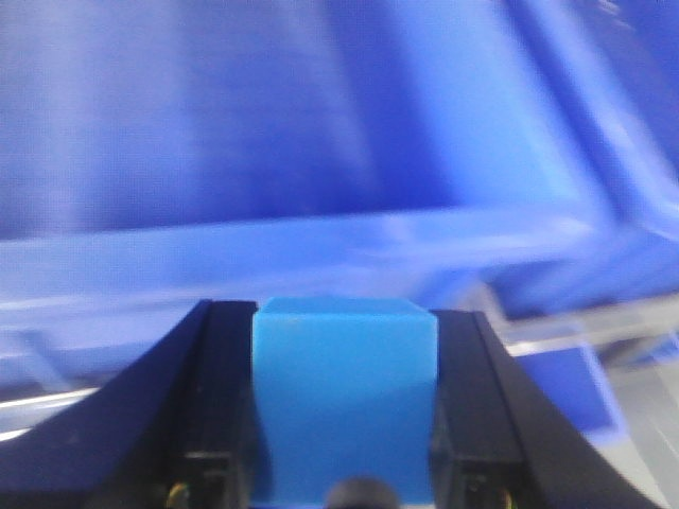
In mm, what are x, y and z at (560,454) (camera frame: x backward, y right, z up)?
(-69, 31, -29)

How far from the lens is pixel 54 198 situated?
33.5cm

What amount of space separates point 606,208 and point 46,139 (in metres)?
0.339

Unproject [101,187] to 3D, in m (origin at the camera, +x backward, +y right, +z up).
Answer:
(-0.345, -0.147, 0.029)

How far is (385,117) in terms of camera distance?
38.6cm

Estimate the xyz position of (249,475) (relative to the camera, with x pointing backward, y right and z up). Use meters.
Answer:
(-0.087, -0.013, -0.040)

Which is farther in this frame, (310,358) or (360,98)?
(360,98)

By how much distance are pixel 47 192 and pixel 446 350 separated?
1.039ft

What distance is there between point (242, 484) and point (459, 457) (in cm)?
3.3

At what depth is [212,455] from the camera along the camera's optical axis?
73mm

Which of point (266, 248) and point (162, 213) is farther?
point (162, 213)

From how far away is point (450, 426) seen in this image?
0.077 m

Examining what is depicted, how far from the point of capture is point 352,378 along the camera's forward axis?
0.090 m

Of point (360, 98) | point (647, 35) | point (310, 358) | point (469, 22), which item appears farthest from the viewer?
point (647, 35)

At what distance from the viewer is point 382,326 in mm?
89

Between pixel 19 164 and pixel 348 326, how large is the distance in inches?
12.90

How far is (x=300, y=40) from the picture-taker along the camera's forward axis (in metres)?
0.441

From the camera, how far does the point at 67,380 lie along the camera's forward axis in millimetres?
259

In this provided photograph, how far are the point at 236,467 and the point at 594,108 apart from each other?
0.828 ft

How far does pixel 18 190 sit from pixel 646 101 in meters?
0.566

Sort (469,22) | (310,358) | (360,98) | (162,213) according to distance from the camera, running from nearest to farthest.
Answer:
(310,358) < (469,22) < (162,213) < (360,98)

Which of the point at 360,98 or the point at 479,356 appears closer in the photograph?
the point at 479,356

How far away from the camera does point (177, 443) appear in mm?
75
